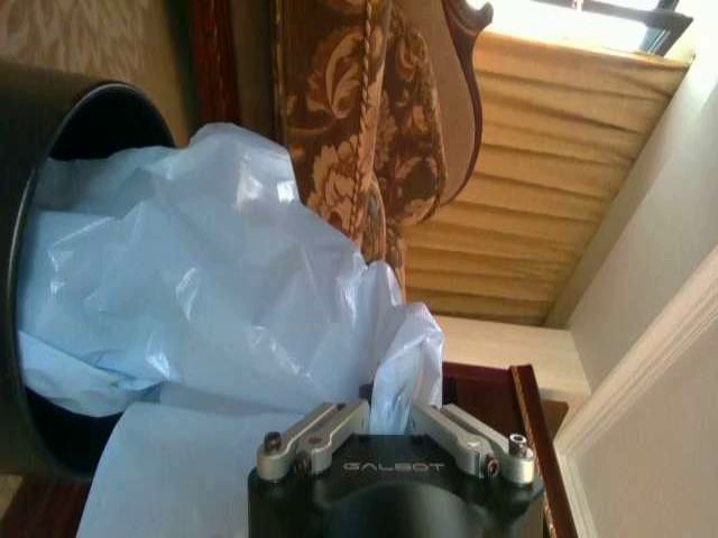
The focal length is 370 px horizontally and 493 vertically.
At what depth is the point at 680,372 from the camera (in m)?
2.205

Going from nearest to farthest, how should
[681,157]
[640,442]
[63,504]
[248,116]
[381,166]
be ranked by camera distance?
[63,504]
[248,116]
[381,166]
[681,157]
[640,442]

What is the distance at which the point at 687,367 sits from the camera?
2168 millimetres

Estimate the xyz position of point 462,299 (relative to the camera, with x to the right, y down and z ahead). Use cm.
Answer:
(89.1, 17.0, 330.9)

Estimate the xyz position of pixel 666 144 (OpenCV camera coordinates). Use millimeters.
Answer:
(1869, -607, 2241)

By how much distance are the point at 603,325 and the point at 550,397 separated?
1.777 feet

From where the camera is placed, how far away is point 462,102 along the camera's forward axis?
1.741 m

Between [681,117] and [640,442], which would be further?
[640,442]

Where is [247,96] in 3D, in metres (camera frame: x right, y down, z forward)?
(-0.253, -0.289, 0.787)

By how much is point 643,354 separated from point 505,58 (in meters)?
1.633

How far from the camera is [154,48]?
71.7 centimetres

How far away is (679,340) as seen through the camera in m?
2.175

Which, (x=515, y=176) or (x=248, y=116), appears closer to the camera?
(x=248, y=116)

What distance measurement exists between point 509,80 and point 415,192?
1057 millimetres

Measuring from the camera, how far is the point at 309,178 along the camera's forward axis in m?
0.802

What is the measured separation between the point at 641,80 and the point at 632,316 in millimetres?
1105

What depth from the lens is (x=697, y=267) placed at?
1972mm

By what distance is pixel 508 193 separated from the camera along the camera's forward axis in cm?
267.3

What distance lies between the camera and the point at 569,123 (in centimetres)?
236.7

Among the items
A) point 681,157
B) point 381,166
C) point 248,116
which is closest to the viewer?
point 248,116

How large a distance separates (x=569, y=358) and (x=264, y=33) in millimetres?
2849

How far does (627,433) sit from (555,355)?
1.908 ft

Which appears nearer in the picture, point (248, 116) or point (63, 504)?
point (63, 504)
